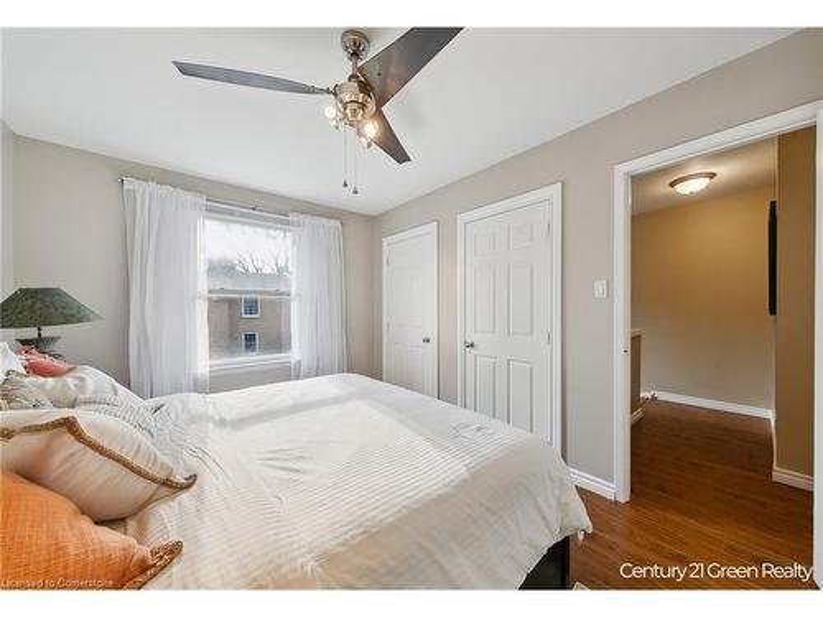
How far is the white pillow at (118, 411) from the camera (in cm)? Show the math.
Opposite edges: (77, 396), (156, 428)
Real size ~ 30.6 cm
Size in the image = sqrt((156 - 77)**2 + (428 - 396)**2) = 85 px
Focal length ~ 310 px
Distance = focal length * real size / size in the image = 310 * 30.6 / 85 = 111.6 cm
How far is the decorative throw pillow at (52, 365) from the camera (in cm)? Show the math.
Opposite edges: (23, 359), (75, 368)
Real size ~ 23.5 cm
Size in the image = sqrt((75 - 23)**2 + (368 - 359)**2) = 53 px
Distance = focal length * real size / size in the image = 310 * 23.5 / 53 = 137.5 cm
